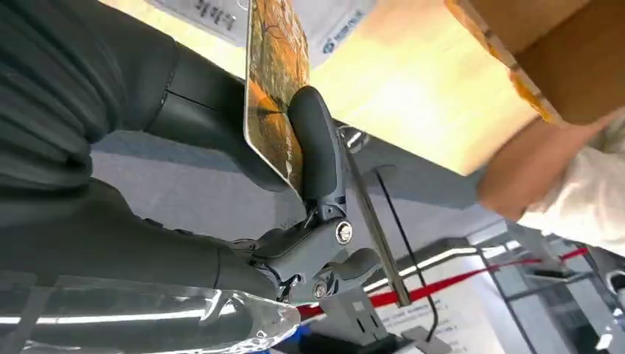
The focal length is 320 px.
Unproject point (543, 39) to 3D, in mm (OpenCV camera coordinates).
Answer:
(140, -85, 192)

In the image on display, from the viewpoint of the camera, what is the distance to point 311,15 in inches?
7.69

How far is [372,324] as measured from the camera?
1072 mm

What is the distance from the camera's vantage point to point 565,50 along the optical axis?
0.182 meters

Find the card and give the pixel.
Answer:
(275, 96)

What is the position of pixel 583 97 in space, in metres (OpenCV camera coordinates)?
(0.147, -0.044, 0.172)

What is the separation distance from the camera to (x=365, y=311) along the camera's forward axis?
3.596ft

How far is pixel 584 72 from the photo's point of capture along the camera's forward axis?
174 mm

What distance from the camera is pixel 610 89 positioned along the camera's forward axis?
164 millimetres

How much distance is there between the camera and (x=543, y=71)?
0.189m

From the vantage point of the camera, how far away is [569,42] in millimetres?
182
